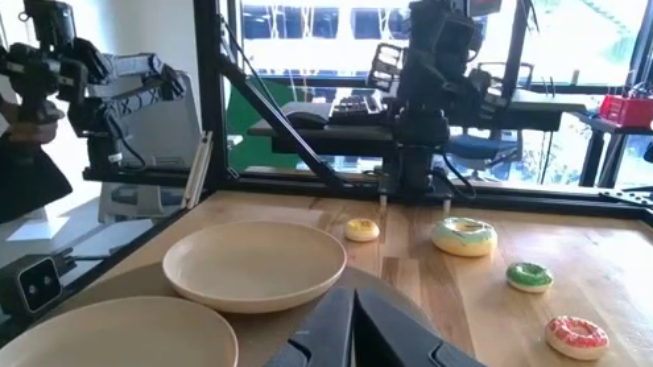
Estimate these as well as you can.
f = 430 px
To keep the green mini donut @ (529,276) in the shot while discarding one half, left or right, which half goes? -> left
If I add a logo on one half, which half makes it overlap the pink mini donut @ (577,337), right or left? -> right
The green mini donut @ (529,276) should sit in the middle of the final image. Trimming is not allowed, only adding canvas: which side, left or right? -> right
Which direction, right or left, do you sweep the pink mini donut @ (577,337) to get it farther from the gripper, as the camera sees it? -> right
